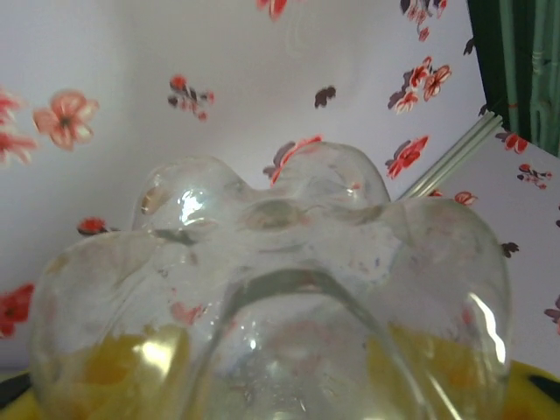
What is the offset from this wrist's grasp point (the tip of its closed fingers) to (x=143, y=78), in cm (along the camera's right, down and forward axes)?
(-15.9, -18.2, 30.1)

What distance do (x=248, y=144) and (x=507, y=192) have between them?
1.954 ft

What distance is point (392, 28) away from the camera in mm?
522

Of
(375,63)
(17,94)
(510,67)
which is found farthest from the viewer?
(510,67)

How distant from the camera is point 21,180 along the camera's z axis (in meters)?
0.398

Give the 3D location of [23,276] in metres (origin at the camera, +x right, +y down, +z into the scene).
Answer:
(-0.359, 0.094, 0.475)

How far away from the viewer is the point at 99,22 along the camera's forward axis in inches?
13.54

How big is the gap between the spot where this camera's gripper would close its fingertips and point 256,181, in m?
0.496

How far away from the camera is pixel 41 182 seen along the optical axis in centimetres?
41.0

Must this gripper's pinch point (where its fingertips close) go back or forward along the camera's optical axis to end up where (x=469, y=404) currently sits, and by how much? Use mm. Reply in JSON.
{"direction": "back", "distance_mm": 38}

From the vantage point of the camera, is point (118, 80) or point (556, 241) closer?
point (118, 80)

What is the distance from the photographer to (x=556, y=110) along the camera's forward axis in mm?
2434

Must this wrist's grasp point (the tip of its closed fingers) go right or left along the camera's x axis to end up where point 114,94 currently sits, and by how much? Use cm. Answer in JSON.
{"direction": "left", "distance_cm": 19.1}

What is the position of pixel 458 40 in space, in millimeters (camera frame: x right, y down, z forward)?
(320, -302, 608)

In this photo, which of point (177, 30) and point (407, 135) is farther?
point (407, 135)

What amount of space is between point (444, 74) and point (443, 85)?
22 millimetres

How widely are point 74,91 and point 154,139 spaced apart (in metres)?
0.105

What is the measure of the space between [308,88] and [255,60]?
0.102 metres

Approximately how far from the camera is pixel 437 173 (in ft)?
2.693

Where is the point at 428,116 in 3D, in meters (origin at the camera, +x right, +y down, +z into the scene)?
(0.303, -0.190, 0.700)

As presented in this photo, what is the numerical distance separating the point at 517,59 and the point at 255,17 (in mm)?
2630

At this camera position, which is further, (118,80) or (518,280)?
(518,280)

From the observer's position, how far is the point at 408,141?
0.719 meters

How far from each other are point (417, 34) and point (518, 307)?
0.551 m

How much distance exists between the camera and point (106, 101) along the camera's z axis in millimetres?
392

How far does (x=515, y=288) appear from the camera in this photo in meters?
0.684

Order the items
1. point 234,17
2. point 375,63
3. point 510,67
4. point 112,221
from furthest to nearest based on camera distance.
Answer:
1. point 510,67
2. point 375,63
3. point 112,221
4. point 234,17
